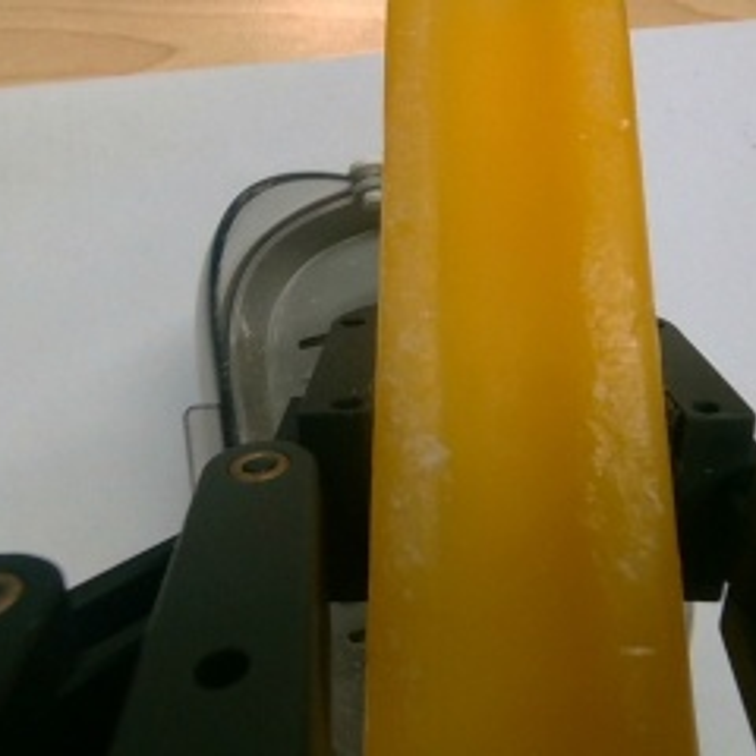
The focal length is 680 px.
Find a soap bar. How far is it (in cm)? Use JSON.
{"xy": [524, 637], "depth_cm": 6.9}
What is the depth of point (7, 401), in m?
0.163
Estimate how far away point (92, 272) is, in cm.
17.6
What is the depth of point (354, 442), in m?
0.084
